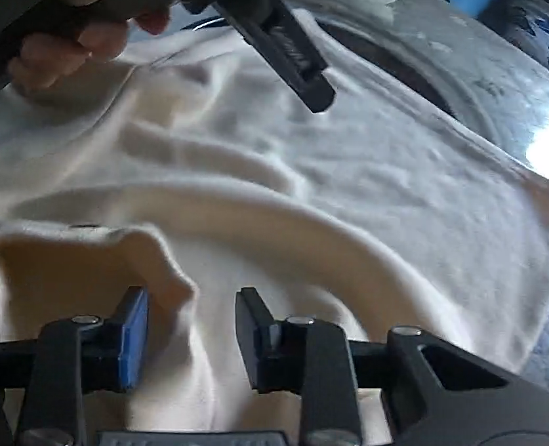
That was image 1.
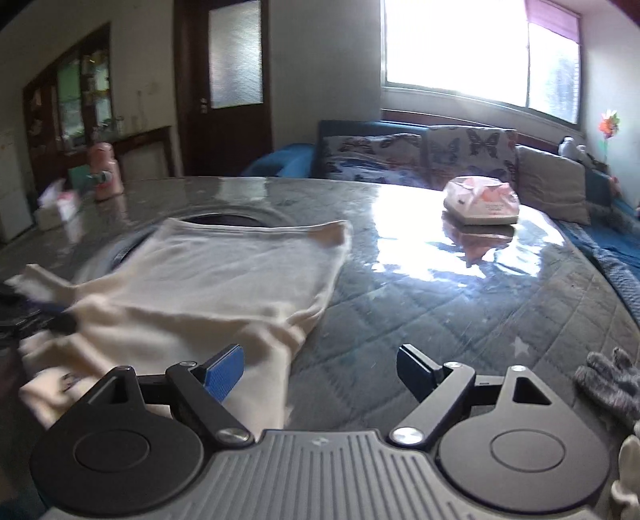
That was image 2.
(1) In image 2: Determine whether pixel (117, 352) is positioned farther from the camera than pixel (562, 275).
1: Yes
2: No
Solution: 2: No
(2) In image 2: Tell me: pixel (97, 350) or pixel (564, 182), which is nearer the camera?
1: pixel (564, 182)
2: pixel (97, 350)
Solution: 2: pixel (97, 350)
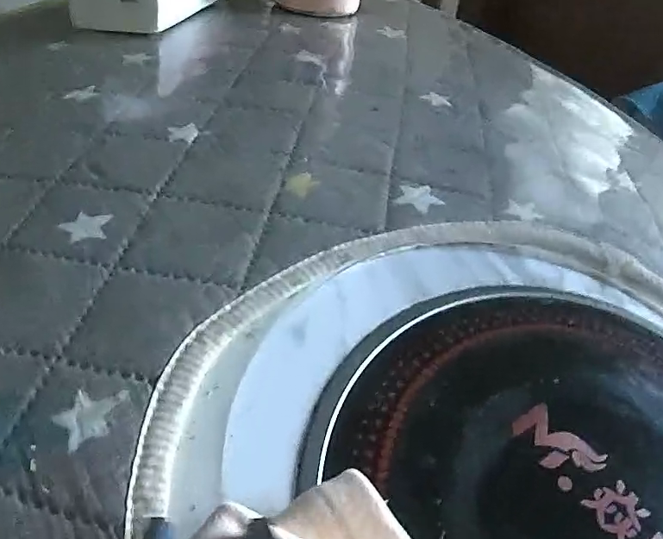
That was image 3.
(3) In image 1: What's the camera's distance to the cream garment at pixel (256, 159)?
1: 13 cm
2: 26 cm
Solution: 2: 26 cm
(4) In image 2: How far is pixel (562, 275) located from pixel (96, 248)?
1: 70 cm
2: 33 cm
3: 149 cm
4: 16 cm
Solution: 1: 70 cm
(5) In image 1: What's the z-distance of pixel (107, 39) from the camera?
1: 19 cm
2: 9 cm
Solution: 1: 19 cm
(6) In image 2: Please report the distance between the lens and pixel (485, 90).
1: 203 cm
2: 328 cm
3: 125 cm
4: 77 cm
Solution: 1: 203 cm
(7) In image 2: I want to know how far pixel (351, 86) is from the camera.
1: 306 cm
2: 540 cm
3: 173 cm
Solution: 3: 173 cm
